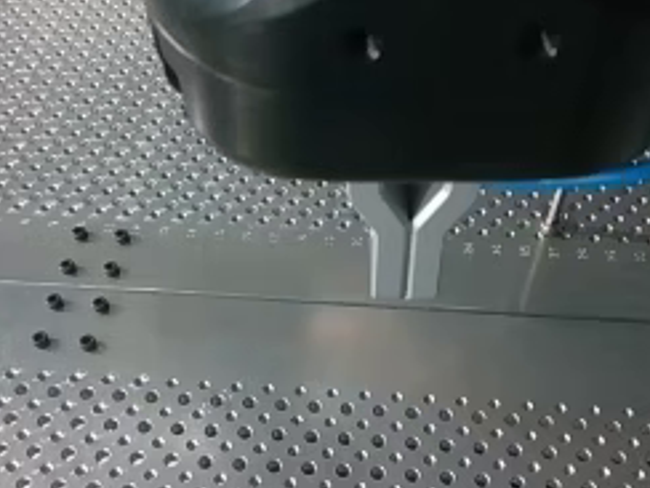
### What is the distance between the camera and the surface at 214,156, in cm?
~63.6 cm

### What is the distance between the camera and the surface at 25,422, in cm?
~48.6 cm

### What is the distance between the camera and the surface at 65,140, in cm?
~64.6 cm

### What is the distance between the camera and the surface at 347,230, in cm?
~58.5 cm

